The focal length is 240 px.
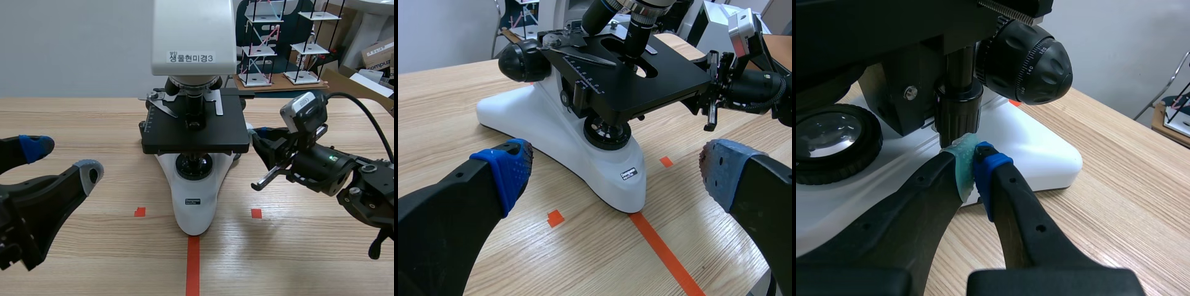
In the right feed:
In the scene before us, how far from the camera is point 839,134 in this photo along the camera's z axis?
0.518 ft

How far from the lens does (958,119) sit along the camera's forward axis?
0.134m

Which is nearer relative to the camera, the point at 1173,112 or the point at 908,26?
the point at 908,26

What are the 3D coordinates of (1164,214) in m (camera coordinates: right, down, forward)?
(0.180, 0.073, 0.256)

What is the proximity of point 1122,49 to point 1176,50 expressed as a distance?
0.677 feet

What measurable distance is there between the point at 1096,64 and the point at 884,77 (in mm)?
1184

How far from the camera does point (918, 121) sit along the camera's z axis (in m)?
0.182

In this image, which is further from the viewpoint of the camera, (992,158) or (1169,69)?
(1169,69)

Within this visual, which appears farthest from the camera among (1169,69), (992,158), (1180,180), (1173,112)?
(1169,69)

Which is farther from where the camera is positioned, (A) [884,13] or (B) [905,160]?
(B) [905,160]

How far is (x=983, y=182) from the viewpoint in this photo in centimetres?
10.8

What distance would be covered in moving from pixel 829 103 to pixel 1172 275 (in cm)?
28.3

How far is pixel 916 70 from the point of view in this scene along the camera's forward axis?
150mm

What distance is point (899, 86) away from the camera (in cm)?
14.8

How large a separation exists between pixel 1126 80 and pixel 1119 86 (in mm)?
40

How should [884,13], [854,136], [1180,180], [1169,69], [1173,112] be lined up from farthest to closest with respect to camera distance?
1. [1169,69]
2. [1173,112]
3. [1180,180]
4. [854,136]
5. [884,13]

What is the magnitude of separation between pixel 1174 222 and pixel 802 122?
0.343 m

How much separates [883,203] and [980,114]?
0.511 ft

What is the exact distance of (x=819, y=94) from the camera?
0.075 meters

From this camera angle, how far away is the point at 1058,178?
0.755ft

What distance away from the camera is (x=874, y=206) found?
0.243 ft

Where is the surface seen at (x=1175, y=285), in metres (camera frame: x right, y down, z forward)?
(0.156, 0.121, 0.208)

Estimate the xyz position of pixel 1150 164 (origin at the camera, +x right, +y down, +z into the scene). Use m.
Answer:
(0.197, 0.023, 0.305)
